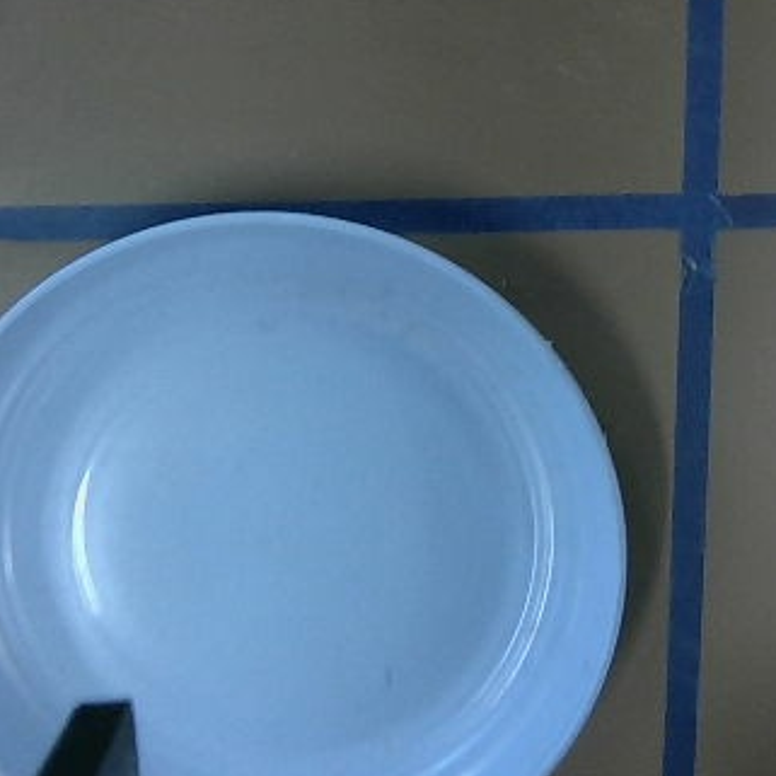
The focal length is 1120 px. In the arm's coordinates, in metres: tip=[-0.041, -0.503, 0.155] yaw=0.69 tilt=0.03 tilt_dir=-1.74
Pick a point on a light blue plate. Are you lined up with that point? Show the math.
Light blue plate: pixel (267, 545)
Going straight down, the gripper lands at: (448, 449)
Error right in the image ≈ -0.053 m
Error up in the image ≈ -0.029 m
Image right, in the arm's axes = (cos(yaw), sin(yaw)) = (cos(0.69), sin(0.69)) = (0.771, 0.637)
Image up, in the arm's axes = (-sin(yaw), cos(yaw)) = (-0.637, 0.771)
Move = error right * image right + error up * image up = -0.053 * (0.771, 0.637) + (-0.029) * (-0.637, 0.771) = (-0.022, -0.056) m
Goal = tip + move = (-0.041, -0.503) + (-0.022, -0.056) = (-0.063, -0.559) m
Distance to move = sqrt((-0.022)^2 + (-0.056)^2) = 0.060 m
Lined up (within 0.02 m)? 0.060 >= 0.02, so no
